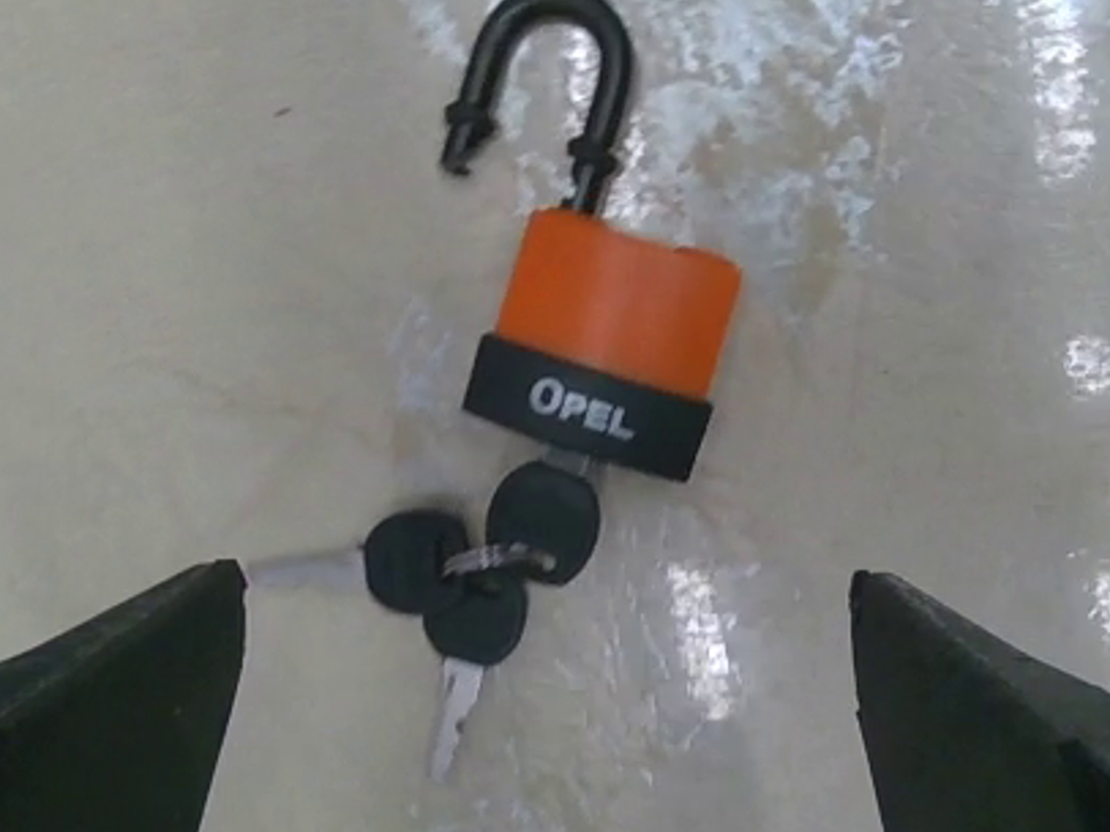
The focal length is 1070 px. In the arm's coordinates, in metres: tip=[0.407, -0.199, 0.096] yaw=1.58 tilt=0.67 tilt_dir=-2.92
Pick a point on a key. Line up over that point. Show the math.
Key: pixel (546, 500)
Where the gripper would land: (621, 476)
Gap right in the picture ≈ -0.013 m
Gap up in the picture ≈ -0.002 m
Picture right, in the arm's axes = (cos(yaw), sin(yaw)) = (cos(1.58), sin(1.58)) = (-0.009, 1.000)
Picture up, in the arm's axes = (-sin(yaw), cos(yaw)) = (-1.000, -0.009)
Move = gap right × picture right + gap up × picture up = -0.013 × (-0.009, 1.000) + (-0.002) × (-1.000, -0.009) = (0.002, -0.013) m
Goal = tip + move = (0.407, -0.199) + (0.002, -0.013) = (0.409, -0.212) m
Distance to move = √(0.002² + (-0.013)²) = 0.013 m
Lined up before the move (within 0.02 m)? 0.013 < 0.02, so yes
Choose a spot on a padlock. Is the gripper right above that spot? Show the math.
Padlock: pixel (595, 364)
Where the gripper would land: (621, 476)
Gap right in the picture ≈ -0.002 m
Gap up in the picture ≈ 0.026 m
Picture right, in the arm's axes = (cos(yaw), sin(yaw)) = (cos(1.58), sin(1.58)) = (-0.009, 1.000)
Picture up, in the arm's axes = (-sin(yaw), cos(yaw)) = (-1.000, -0.009)
Move = gap right × picture right + gap up × picture up = -0.002 × (-0.009, 1.000) + 0.026 × (-1.000, -0.009) = (-0.026, -0.002) m
Goal = tip + move = (0.407, -0.199) + (-0.026, -0.002) = (0.381, -0.201) m
Distance to move = √((-0.026)² + (-0.002)²) = 0.026 m
Lined up (within 0.02 m)? 0.026 ≥ 0.02, so no
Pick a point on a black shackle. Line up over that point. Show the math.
Black shackle: pixel (552, 1)
Where the gripper would land: (621, 476)
Gap right in the picture ≈ -0.013 m
Gap up in the picture ≈ 0.093 m
Picture right, in the arm's axes = (cos(yaw), sin(yaw)) = (cos(1.58), sin(1.58)) = (-0.009, 1.000)
Picture up, in the arm's axes = (-sin(yaw), cos(yaw)) = (-1.000, -0.009)
Move = gap right × picture right + gap up × picture up = -0.013 × (-0.009, 1.000) + 0.093 × (-1.000, -0.009) = (-0.093, -0.014) m
Goal = tip + move = (0.407, -0.199) + (-0.093, -0.014) = (0.314, -0.213) m
Distance to move = √((-0.093)² + (-0.014)²) = 0.094 m
Lined up before the move (within 0.02 m)? 0.094 ≥ 0.02, so no
